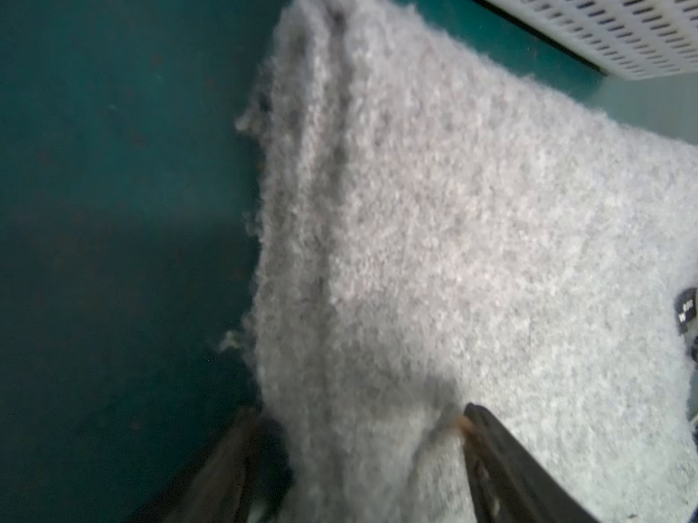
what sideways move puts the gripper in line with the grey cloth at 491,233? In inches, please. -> 1.6 right
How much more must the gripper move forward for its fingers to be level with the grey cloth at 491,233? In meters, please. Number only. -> 0.023
